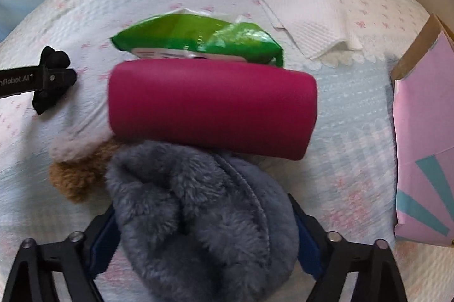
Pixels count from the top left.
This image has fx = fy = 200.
The 3D distance between the green packet at x=199, y=38 and the white folded cloth at x=307, y=16 comes to 13.8 centimetres.
In this image, the depth of the green packet is roughly 9.0 centimetres.
The real width of the magenta pouch is roughly 3.6 centimetres.
Between the magenta pouch and the white folded cloth, the object deeper in the scene is the white folded cloth.
